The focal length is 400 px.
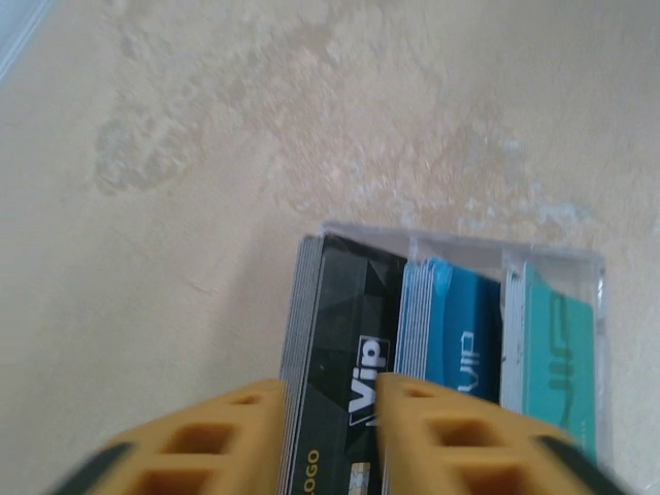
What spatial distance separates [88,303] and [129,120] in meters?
0.125

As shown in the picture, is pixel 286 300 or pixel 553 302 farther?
pixel 286 300

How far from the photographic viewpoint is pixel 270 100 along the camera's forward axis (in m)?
0.248

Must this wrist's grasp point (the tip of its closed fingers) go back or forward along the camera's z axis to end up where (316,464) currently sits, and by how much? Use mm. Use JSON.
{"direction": "forward", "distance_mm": 31}

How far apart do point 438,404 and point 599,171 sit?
0.573 ft

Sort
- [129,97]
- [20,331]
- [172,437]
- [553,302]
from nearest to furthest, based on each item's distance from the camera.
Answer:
[172,437] → [553,302] → [20,331] → [129,97]

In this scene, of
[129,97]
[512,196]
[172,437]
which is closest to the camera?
[172,437]

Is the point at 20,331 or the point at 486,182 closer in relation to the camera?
the point at 486,182

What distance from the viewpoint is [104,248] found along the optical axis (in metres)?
0.250

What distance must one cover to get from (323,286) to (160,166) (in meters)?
0.172

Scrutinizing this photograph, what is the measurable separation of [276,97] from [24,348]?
0.721 ft

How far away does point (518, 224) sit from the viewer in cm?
19.5

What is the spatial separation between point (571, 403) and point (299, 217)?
0.149 metres

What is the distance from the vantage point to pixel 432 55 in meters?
0.230

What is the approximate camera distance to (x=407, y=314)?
13.6 cm

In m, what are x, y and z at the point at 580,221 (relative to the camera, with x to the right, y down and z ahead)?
(0.120, -0.011, 0.188)

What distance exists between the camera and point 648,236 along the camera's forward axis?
0.180 metres

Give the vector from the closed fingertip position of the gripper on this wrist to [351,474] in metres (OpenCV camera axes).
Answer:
(0.007, 0.041, 0.037)

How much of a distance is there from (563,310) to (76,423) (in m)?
0.253

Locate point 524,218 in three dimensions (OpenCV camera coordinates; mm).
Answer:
(97, -13, 195)

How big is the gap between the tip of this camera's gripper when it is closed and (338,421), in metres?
0.043

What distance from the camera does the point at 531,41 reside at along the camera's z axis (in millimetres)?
217

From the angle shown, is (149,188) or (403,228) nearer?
(403,228)

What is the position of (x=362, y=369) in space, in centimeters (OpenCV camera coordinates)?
(1.3, 4.3, 13.8)

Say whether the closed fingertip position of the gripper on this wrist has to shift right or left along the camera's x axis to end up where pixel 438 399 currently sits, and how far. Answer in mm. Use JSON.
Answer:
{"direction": "right", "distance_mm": 21}

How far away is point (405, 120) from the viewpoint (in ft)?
0.732

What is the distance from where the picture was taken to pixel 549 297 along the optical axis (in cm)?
14.6
